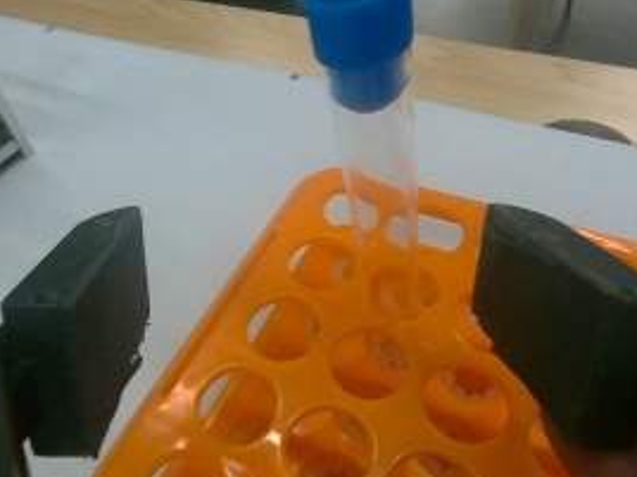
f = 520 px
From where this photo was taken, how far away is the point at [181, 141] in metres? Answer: Depth: 0.261 meters.
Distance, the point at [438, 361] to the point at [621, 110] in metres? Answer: Around 0.235 meters, point to point.
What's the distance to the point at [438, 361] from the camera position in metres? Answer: Its depth is about 0.121 meters.
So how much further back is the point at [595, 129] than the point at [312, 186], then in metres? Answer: My estimate is 0.119 meters.
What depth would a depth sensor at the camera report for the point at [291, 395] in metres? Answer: 0.116 meters from the camera.
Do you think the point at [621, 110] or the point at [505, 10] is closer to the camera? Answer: The point at [621, 110] is the nearer one.
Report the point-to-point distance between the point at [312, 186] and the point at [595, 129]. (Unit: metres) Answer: It's about 0.191 meters.
